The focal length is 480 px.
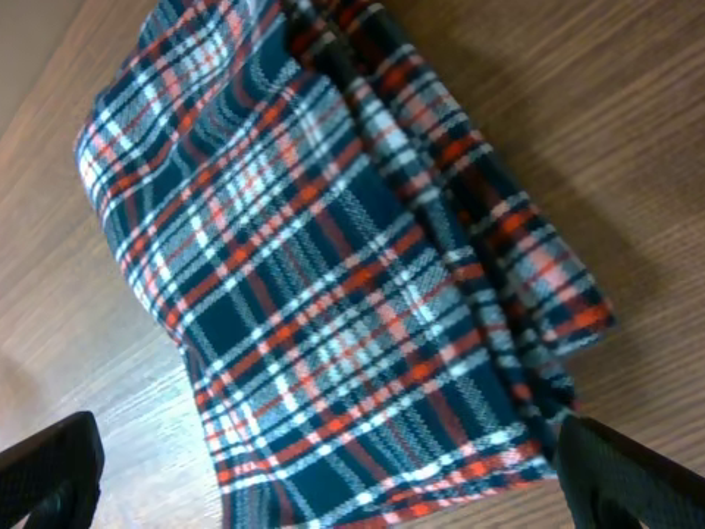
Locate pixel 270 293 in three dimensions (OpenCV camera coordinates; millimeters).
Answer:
(-31, 11, 180)

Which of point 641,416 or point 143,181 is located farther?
point 143,181

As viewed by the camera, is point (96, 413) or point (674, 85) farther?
point (96, 413)

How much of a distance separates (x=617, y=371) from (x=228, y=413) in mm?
151

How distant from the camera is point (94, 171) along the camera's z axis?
23.2 cm

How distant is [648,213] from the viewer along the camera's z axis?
158 millimetres

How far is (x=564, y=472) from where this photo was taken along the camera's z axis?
9.5 centimetres

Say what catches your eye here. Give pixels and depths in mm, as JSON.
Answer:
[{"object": "plaid cloth", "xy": [331, 265], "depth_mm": 168}]

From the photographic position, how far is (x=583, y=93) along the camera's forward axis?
16.6cm

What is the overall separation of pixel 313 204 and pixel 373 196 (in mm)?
23

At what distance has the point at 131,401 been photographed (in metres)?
0.299

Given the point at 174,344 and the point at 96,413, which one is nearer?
the point at 174,344

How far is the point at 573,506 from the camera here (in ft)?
0.302

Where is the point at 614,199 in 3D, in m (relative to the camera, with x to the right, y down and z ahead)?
(0.088, -0.022, 0.162)

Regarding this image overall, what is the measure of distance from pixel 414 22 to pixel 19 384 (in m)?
0.391

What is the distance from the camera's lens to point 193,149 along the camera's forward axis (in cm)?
20.0

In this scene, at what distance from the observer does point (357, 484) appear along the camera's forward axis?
0.174 m

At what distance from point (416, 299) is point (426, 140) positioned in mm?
59
